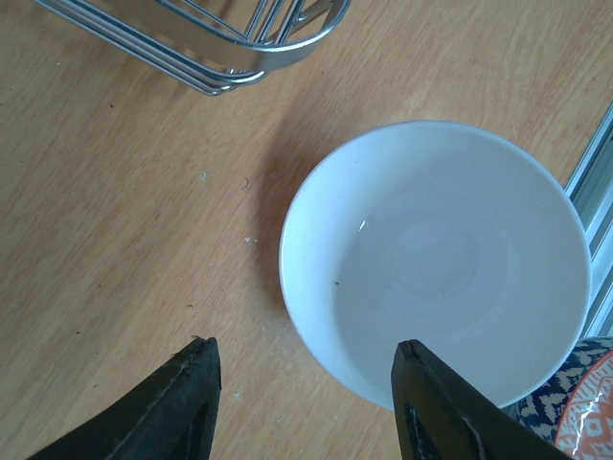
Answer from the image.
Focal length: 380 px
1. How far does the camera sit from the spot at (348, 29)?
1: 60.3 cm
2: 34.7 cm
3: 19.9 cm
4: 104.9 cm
3
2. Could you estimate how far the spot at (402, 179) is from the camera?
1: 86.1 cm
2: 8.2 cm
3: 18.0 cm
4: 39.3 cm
3
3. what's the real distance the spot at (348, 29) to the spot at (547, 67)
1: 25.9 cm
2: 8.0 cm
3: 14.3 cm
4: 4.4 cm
3
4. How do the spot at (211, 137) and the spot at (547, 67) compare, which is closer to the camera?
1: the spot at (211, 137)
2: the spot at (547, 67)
1
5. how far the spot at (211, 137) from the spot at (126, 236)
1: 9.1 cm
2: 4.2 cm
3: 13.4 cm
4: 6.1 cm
4
